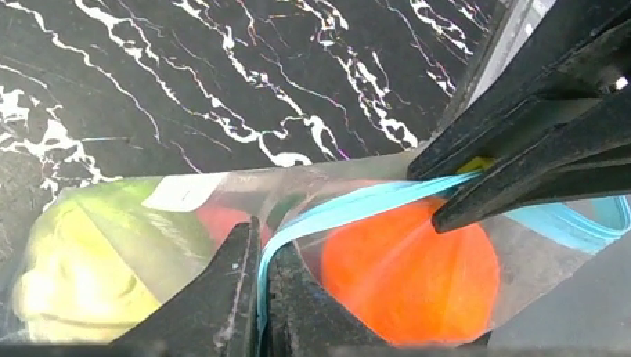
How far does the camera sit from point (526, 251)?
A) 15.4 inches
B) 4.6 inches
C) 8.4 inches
C) 8.4 inches
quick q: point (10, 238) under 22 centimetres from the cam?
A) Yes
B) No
B) No
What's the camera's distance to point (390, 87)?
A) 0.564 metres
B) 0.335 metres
A) 0.564 metres
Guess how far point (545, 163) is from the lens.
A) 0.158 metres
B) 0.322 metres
A) 0.158 metres
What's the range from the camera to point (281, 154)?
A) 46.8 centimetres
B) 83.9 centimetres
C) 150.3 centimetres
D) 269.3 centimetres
A) 46.8 centimetres
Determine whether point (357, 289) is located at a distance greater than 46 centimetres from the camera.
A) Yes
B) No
B) No
